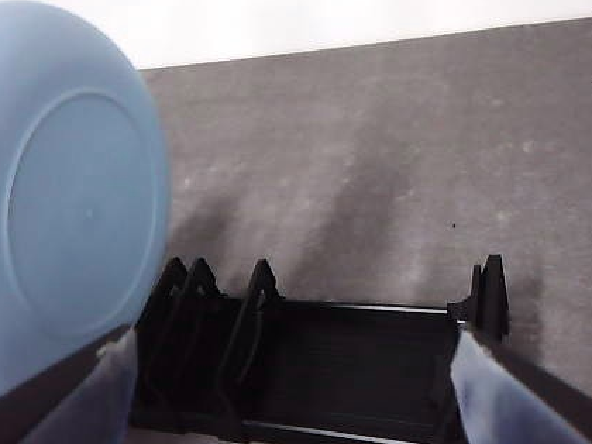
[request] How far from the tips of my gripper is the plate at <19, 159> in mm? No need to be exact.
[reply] 225 mm away.
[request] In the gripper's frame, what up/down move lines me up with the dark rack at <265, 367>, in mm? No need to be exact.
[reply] Go 216 mm down.
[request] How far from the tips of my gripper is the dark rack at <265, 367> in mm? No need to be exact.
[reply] 374 mm away.
